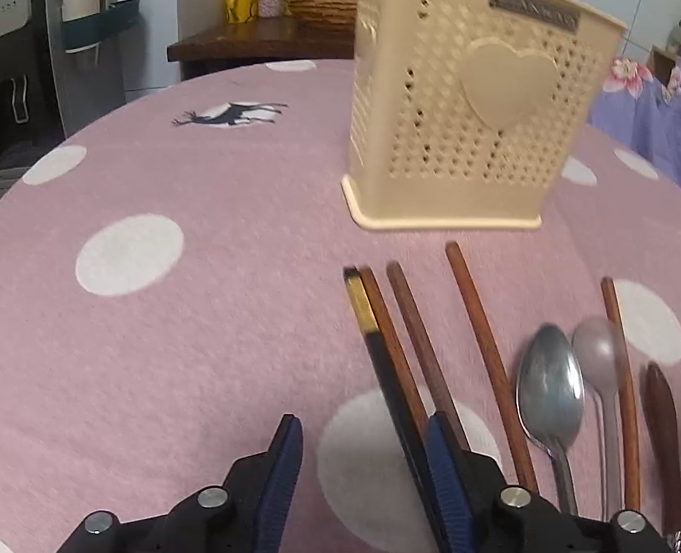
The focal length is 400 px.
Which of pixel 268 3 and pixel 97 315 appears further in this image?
pixel 268 3

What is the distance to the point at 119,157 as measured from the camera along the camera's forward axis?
0.292 meters

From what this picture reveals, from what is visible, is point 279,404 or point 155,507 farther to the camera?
point 279,404

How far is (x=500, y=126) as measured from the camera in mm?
189

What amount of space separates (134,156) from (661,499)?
1.372 feet

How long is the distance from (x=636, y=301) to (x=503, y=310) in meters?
0.112

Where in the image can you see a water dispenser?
(22, 57)

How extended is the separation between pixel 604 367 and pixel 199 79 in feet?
1.698

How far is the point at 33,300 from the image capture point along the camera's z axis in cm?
17.7

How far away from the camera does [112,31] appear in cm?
56.0

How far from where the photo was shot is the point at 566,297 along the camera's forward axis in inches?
7.99

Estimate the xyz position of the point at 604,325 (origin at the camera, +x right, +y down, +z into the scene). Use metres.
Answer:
(0.133, 0.022, 0.168)

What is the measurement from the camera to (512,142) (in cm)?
19.9

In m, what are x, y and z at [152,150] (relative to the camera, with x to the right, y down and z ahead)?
(-0.160, -0.111, 0.300)

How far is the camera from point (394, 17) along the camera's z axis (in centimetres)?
14.4

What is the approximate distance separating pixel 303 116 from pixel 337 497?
32.7 centimetres

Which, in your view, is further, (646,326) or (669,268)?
(669,268)

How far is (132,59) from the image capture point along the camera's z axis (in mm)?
744
